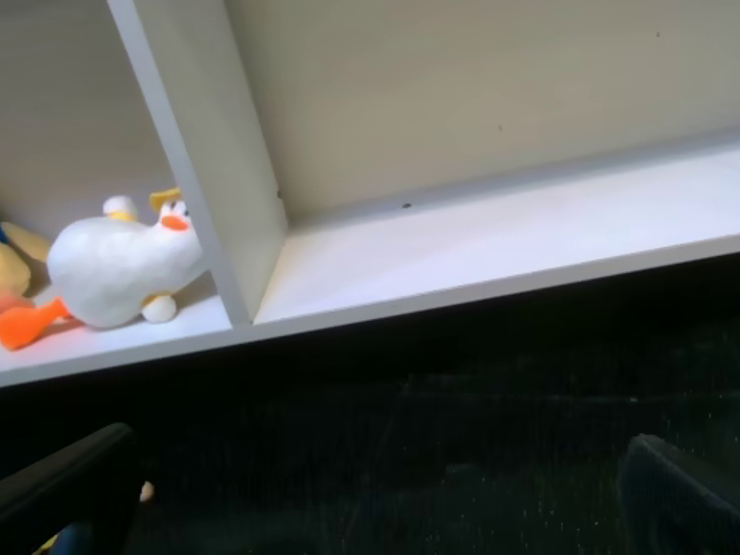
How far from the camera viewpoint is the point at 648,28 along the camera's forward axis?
426mm

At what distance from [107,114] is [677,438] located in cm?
48.4

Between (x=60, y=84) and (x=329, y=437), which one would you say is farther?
(x=60, y=84)

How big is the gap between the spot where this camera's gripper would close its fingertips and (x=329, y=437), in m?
0.260

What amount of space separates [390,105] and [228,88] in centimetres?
14.4

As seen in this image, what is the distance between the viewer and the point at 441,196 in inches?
18.05

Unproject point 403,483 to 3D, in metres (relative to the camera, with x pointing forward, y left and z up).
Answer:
(0.297, -0.020, -0.122)

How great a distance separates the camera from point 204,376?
17.37 inches

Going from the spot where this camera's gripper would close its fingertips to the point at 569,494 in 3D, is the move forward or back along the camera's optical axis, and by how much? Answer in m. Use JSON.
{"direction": "forward", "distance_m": 0.168}

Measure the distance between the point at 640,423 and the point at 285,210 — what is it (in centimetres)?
34.2

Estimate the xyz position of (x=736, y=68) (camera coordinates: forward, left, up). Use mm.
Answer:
(440, -325, 186)

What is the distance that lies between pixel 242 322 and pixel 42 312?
17.1 centimetres

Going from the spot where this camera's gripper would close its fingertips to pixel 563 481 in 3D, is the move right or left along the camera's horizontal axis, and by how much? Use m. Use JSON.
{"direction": "right", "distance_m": 0.104}

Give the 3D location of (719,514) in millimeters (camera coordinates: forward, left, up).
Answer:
(70, -50, -34)

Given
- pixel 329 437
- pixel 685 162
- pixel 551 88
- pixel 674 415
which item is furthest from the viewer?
pixel 551 88

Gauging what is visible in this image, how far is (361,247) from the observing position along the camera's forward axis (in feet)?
1.291

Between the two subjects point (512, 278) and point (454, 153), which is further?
point (454, 153)

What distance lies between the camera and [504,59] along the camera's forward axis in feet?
1.422

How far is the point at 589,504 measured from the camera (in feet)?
0.850

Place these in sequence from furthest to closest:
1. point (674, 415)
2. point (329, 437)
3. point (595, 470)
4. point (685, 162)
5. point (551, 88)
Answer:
1. point (551, 88)
2. point (685, 162)
3. point (329, 437)
4. point (674, 415)
5. point (595, 470)

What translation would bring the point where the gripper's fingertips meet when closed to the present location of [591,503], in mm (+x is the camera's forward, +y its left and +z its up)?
(161, -114, -87)

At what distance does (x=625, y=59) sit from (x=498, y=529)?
39.9cm

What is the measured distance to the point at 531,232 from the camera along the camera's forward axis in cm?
35.6

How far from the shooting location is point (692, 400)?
11.97 inches

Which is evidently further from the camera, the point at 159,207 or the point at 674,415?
the point at 159,207

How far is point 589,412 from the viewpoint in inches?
12.32

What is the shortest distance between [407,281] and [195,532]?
0.657 ft
